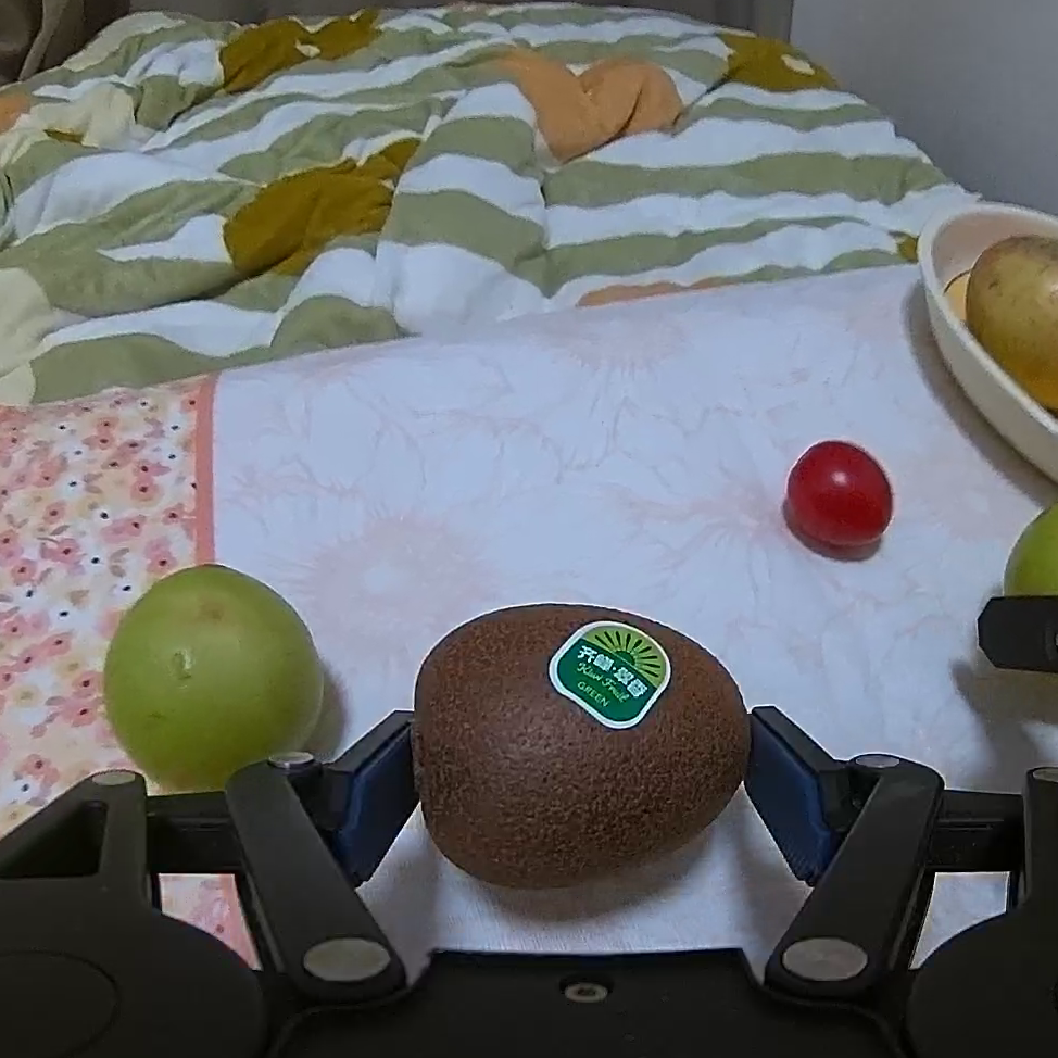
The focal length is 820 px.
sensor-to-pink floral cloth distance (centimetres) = 24.9
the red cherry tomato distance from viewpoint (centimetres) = 22.5
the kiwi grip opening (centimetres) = 5.8
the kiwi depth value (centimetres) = 12.3
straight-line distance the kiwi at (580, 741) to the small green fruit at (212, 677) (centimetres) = 8.0
